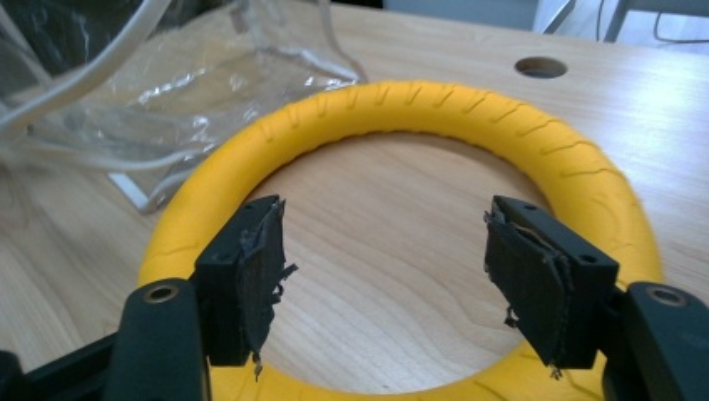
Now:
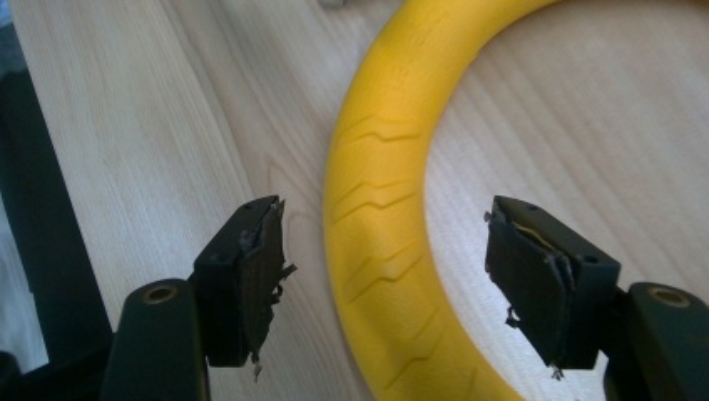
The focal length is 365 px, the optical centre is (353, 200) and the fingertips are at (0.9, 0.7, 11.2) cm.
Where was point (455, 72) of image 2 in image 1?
[228, 209]
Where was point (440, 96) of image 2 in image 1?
[216, 222]
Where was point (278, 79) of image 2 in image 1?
[111, 267]
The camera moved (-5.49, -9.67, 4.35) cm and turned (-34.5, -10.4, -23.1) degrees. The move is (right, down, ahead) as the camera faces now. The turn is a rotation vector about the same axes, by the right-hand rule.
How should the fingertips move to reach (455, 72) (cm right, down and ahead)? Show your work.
In image 1: (228, 209)
Lens distortion: small
With the camera's turn undone = (228, 209) rotated by (34.5, 10.4, 23.1) degrees = (337, -76)
Disparity in y = -76 - 72 = -148 px
Pixels from centre = -76 - 200 = -276 px
Depth = (focal length * move down - pixels from centre * move ahead) / disparity = (365 * (-9.67) - (-276) * 4.35) / (-148) = (-3529.55 - (-1200.6)) / (-148) = -2328.95 / (-148) = 15.7 cm
Right of the camera = (x - centre x) * depth / focal length = (455 - 353) * 15.7 / 365 = 4.4 cm
Down from the camera = (y - centre y) * depth / focal length = (72 - 200) * 15.7 / 365 = -5.5 cm
From the fingertips = (right, down, depth) - fingertips = (4.4, -5.5, 15.7) - (0.9, 0.7, 11.2) = (3.5, -6.2, 4.5) cm
Between the fingers? no
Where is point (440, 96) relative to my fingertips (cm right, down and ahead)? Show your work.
In image 1: (216, 222)
Lens distortion: small
With the camera's turn undone = (216, 222) rotated by (34.5, 10.4, 23.1) degrees = (320, -64)
Disparity in y = -64 - 96 = -160 px
Pixels from centre = -64 - 200 = -264 px
Depth = (focal length * move down - pixels from centre * move ahead) / disparity = (365 * (-9.67) - (-264) * 4.35) / (-160) = (-3529.55 - (-1148.4)) / (-160) = -2381.15 / (-160) = 14.9 cm
Right of the camera = (x - centre x) * depth / focal length = (440 - 353) * 14.9 / 365 = 3.6 cm
Down from the camera = (y - centre y) * depth / focal length = (96 - 200) * 14.9 / 365 = -4.2 cm
From the fingertips = (right, down, depth) - fingertips = (3.6, -4.2, 14.9) - (0.9, 0.7, 11.2) = (2.7, -4.9, 3.7) cm
Between the fingers? no
